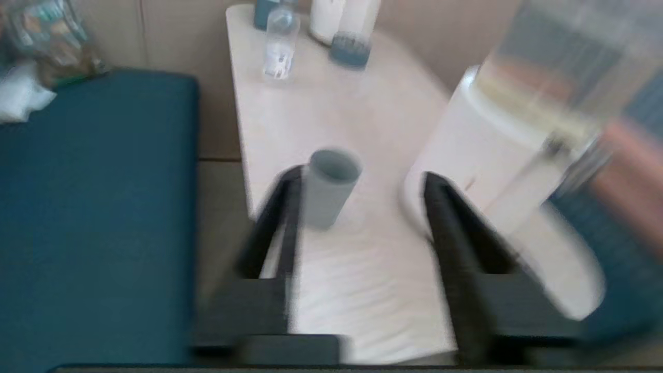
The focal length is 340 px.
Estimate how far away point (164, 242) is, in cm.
73.6
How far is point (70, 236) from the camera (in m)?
0.690
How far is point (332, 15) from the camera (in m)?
1.011
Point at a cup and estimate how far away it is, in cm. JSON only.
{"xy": [329, 187], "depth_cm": 46.7}
